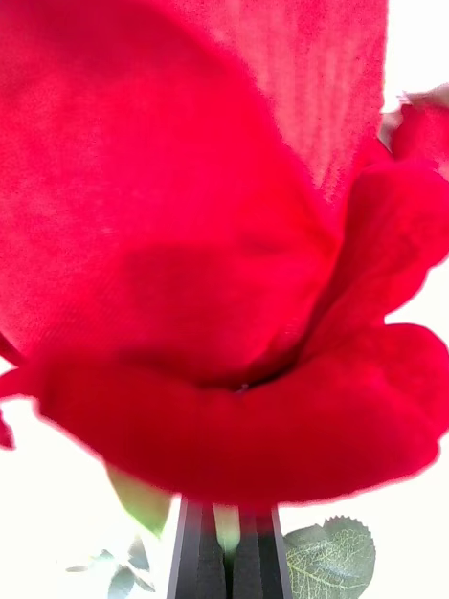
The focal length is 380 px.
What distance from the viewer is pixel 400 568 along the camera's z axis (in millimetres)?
395

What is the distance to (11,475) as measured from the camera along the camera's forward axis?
1.072ft

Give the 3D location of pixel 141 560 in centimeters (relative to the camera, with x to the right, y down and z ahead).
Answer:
(-8.1, 25.6, 36.2)

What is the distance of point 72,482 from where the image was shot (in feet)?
1.096

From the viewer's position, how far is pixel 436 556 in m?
0.395

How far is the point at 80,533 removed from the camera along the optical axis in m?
0.350

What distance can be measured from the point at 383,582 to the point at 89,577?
1.010 feet

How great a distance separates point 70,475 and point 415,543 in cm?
35.3

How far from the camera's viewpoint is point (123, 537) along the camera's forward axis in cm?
35.4

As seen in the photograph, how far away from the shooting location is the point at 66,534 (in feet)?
1.146

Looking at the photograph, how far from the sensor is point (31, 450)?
322 millimetres

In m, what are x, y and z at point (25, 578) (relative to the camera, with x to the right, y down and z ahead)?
(-0.195, 0.273, 0.360)
